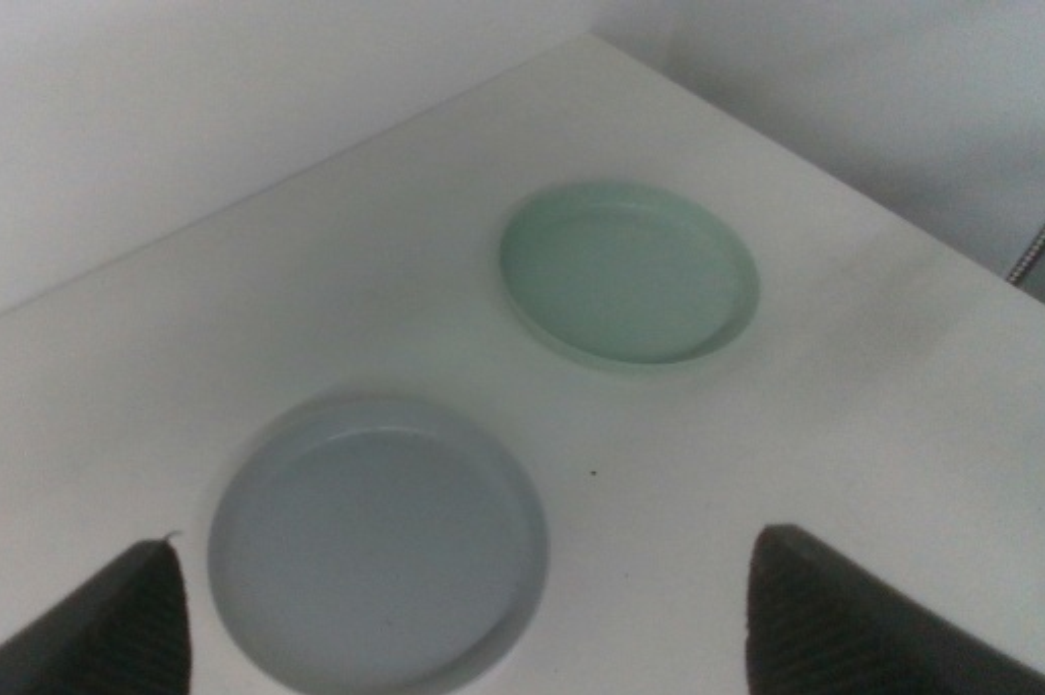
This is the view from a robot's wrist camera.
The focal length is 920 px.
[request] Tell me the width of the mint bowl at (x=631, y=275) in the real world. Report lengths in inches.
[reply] Close to 7.6 in.
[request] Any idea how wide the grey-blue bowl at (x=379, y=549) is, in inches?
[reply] About 7.5 in across.
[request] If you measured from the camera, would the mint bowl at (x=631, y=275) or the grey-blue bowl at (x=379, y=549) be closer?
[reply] Should be the grey-blue bowl.
